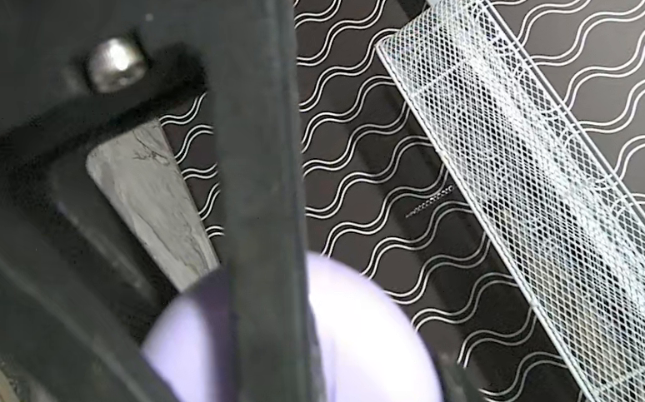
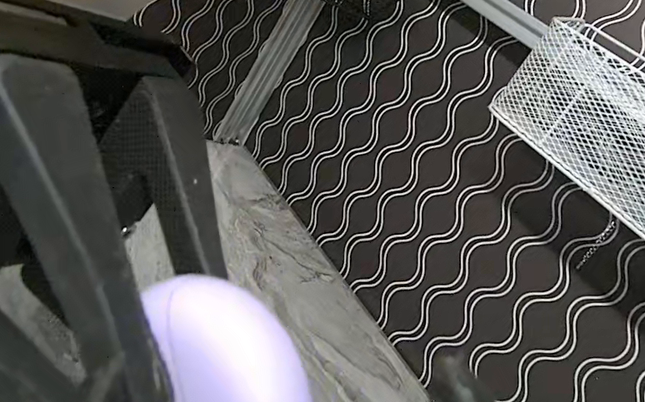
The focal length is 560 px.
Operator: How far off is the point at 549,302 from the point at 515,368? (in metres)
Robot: approximately 0.082 m
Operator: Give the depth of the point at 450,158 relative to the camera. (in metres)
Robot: approximately 0.755 m
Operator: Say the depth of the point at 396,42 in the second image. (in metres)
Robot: approximately 0.799 m
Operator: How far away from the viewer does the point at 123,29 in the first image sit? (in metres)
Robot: approximately 0.060 m
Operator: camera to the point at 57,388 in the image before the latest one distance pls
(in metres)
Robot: approximately 0.074 m
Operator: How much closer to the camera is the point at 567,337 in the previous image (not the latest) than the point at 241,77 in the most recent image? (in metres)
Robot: 0.410 m
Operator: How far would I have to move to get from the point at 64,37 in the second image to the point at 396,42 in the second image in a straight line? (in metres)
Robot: approximately 0.719 m
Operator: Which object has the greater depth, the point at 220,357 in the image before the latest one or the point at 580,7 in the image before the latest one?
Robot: the point at 580,7 in the image before the latest one
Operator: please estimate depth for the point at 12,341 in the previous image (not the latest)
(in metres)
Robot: approximately 0.072 m
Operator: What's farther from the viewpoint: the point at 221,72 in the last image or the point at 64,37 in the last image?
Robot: the point at 221,72 in the last image
